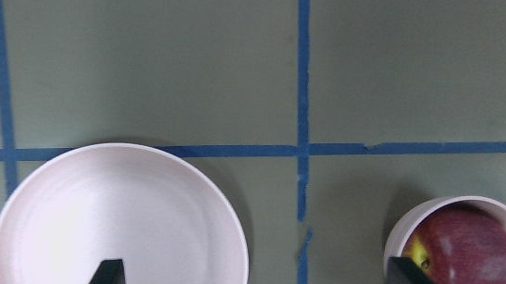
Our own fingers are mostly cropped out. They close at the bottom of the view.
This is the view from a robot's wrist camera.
Moving straight along its axis, the tool tip reaches the level of the plate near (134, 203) after 16.5 centimeters.
Distance from the claw tips to the apple is estimated at 22.4 centimeters.
Relative to the gripper, the plate is on the left.
